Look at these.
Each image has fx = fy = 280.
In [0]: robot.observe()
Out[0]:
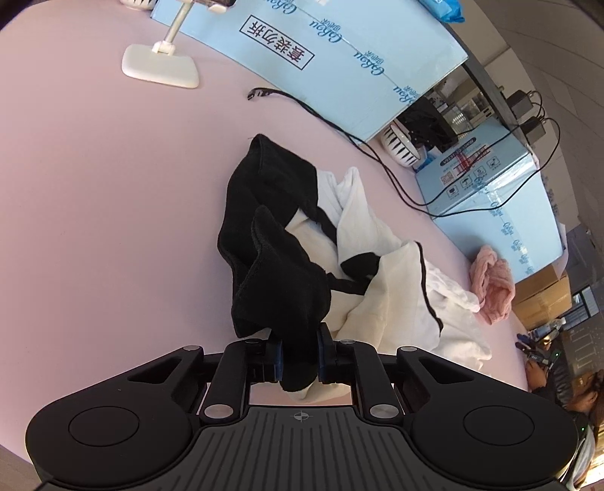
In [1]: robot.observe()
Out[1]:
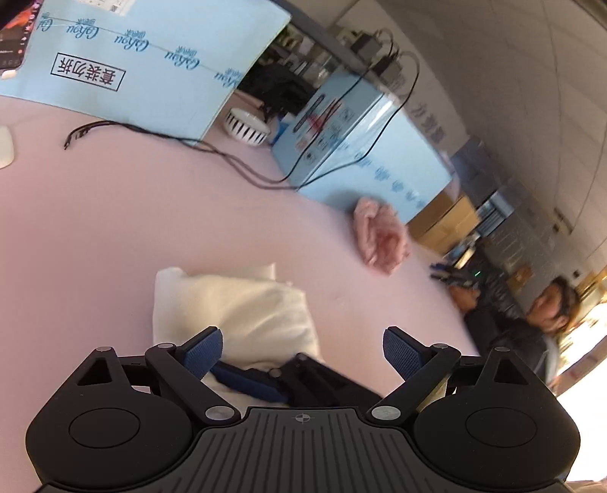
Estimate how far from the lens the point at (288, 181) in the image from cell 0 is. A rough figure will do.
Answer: ~0.25 m
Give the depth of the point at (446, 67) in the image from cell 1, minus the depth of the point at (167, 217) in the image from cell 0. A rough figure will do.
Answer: 3.02 m
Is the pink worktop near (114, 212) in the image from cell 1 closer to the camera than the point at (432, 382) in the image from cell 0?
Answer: nope
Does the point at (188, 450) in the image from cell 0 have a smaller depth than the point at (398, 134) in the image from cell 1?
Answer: yep
